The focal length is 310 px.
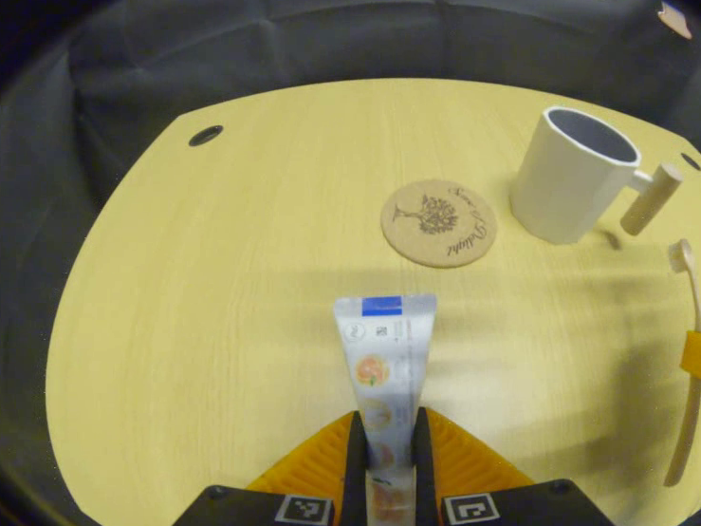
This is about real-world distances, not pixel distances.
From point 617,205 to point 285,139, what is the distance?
1.355ft

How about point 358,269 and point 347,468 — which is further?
point 358,269

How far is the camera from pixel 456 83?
0.438 meters

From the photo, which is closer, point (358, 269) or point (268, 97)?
point (358, 269)

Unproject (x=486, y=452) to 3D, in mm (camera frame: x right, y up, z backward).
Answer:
(49, -80, -83)

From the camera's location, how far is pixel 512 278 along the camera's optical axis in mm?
203

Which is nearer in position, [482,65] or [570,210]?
[570,210]

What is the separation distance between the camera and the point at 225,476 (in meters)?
0.144

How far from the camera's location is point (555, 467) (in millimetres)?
116

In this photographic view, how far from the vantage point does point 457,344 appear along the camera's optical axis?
7.13 inches

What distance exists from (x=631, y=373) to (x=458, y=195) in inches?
9.09

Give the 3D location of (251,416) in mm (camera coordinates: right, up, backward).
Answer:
(-69, -114, -170)

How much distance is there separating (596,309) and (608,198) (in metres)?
0.099

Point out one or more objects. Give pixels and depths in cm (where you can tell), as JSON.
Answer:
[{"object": "toothpaste", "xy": [385, 366], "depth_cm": 9.9}, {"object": "toothbrush", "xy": [688, 423]}, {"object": "coaster", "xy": [438, 222], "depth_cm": 23.6}]

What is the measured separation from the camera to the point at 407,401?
0.100 metres

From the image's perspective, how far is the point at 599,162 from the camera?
135 millimetres

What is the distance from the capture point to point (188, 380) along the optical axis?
7.42 inches

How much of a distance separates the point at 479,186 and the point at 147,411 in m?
0.374
